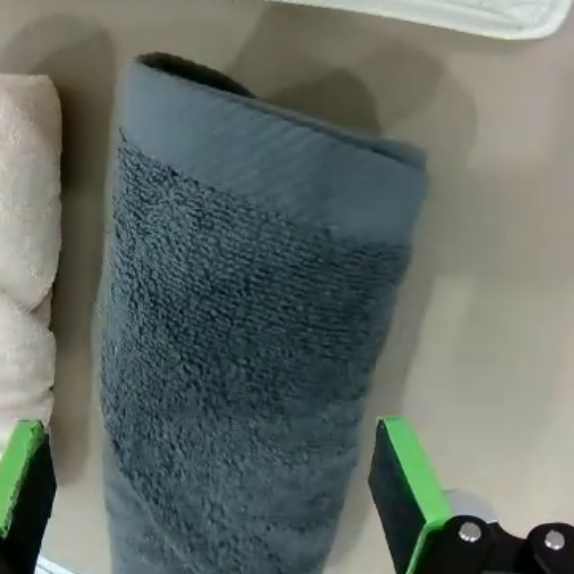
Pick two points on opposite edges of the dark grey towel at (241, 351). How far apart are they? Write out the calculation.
Real size ≈ 8.1 cm
Edge pixels: (100, 339), (376, 363)
Size in pixels = √((376 − 100)² + (363 − 339)²) = 277 px
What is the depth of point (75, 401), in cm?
26.9
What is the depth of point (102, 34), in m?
0.221
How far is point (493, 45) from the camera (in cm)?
16.6
